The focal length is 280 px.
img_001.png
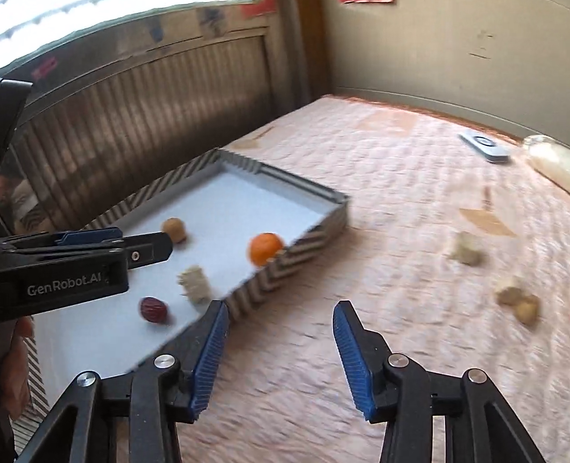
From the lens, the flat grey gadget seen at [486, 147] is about 13.8 inches away.
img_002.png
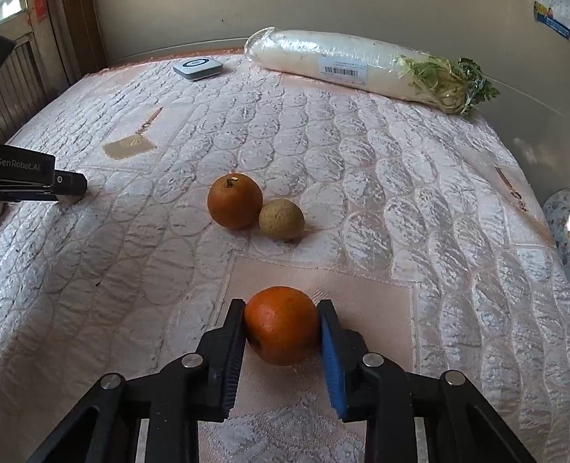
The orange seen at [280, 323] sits 3.8 inches from the camera.
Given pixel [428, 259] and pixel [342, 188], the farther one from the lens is pixel [342, 188].
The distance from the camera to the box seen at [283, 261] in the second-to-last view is 8.1 inches.
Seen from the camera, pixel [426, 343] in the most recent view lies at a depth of 4.6 inches.
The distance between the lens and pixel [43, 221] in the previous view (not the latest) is 12.8 inches.
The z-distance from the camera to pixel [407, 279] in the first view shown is 8.4 inches.
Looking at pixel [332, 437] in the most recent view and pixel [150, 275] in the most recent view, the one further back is pixel [150, 275] in the most recent view.
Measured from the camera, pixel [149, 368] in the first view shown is 2.6 inches away.
